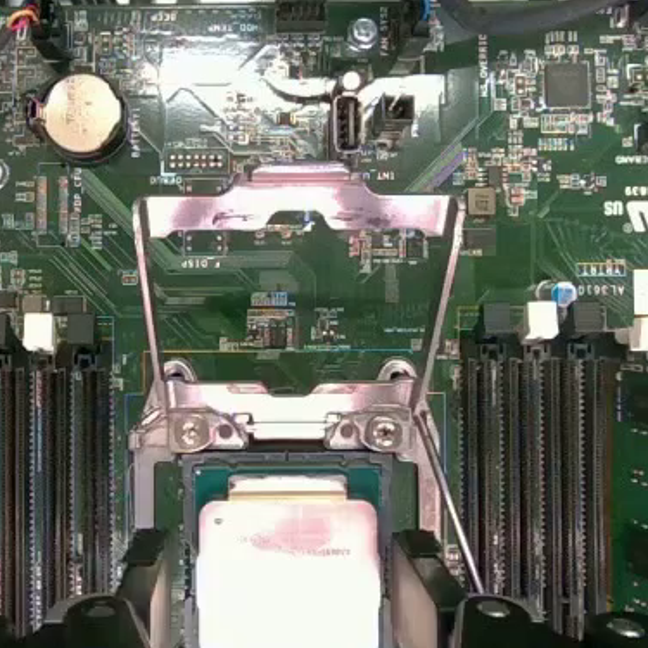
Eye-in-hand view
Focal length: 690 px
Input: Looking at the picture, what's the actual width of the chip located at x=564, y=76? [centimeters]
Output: I'd estimate 1.1 centimeters.
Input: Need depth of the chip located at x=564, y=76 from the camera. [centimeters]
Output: That's 17.3 centimeters.
